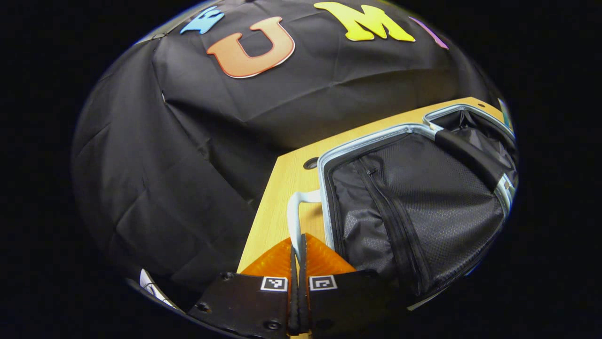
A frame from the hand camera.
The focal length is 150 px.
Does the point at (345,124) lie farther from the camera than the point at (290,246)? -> Yes.
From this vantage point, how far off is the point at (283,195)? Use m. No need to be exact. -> About 0.34 metres.
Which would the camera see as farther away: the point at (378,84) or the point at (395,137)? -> The point at (378,84).
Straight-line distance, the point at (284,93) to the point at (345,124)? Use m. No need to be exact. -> About 0.23 metres.
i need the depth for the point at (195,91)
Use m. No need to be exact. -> About 0.38 metres.
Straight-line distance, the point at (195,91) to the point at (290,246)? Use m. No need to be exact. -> About 0.62 metres.
